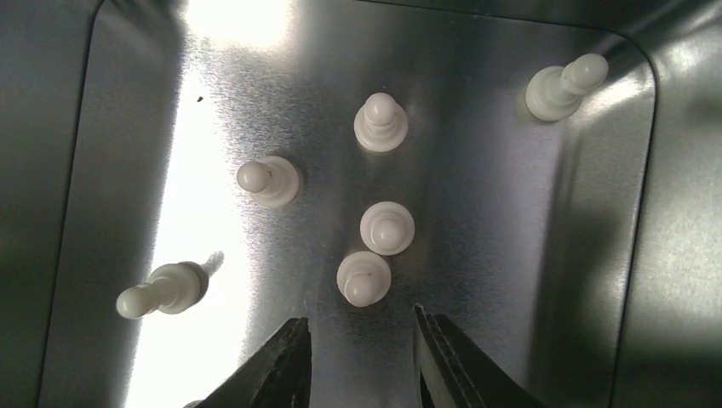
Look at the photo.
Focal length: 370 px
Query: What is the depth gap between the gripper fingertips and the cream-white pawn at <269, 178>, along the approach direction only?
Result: It's 1.7 cm.
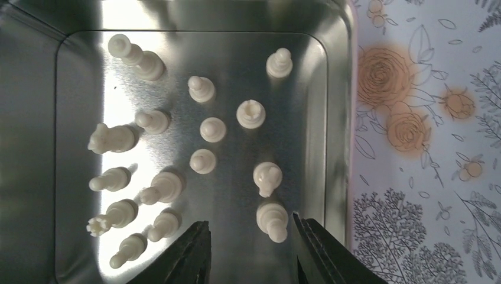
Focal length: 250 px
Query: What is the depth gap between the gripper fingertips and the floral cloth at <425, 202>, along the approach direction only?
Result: It's 6.9 cm.
